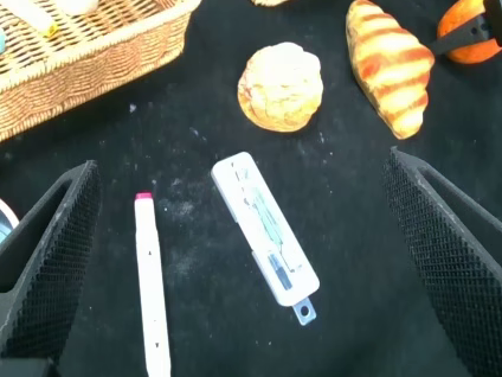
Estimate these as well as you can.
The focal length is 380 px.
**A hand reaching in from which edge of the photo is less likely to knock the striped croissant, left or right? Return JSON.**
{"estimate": "left"}

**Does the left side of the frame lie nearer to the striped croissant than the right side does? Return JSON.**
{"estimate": "no"}

